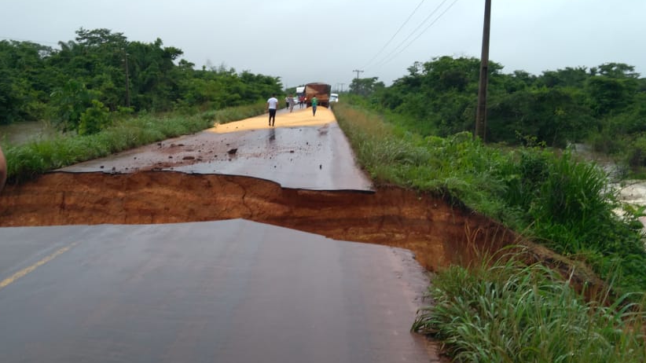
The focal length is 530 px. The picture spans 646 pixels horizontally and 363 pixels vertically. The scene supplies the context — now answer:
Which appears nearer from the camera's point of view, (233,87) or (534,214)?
(534,214)

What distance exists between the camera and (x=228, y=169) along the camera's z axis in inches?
433

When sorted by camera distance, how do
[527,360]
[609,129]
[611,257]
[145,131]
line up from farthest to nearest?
[609,129] > [145,131] > [611,257] > [527,360]

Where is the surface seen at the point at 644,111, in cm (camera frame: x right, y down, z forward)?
(1519, -329, 2626)

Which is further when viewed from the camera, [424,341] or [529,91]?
[529,91]

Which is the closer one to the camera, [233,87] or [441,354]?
[441,354]

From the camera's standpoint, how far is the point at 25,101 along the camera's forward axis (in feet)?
76.6

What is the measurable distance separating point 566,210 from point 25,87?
83.7ft

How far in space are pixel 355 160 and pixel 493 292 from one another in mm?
9130

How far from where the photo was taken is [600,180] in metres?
9.11

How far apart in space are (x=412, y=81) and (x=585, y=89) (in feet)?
72.9

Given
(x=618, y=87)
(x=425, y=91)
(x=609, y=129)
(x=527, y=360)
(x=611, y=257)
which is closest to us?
(x=527, y=360)

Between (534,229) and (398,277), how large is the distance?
162 inches

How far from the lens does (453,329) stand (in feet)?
12.4

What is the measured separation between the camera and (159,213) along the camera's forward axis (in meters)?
9.53

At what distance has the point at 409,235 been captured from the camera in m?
8.60

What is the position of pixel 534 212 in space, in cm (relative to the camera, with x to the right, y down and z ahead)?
(354, 52, 914)

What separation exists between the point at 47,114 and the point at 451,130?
2008 centimetres

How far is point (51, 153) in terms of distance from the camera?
10391 millimetres

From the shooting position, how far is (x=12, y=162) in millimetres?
9359

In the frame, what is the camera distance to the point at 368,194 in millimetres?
9041

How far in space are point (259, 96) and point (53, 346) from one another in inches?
2043

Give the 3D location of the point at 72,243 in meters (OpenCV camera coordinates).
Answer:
(-2.91, 0.73, 6.06)
